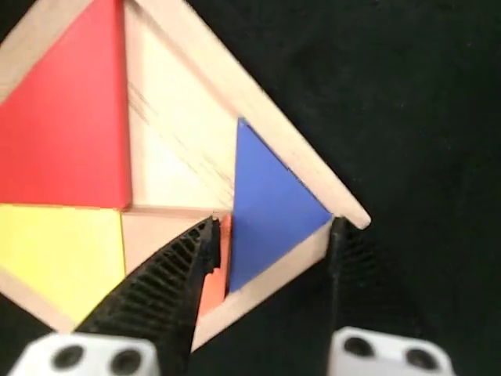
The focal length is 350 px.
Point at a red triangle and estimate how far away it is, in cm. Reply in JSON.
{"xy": [71, 133], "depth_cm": 11.5}
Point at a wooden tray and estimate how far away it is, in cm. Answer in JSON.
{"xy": [266, 117], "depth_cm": 12.1}
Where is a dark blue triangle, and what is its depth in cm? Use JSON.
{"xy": [266, 204], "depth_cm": 13.0}
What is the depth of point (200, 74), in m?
0.12
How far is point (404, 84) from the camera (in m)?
0.12
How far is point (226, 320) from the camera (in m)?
0.14
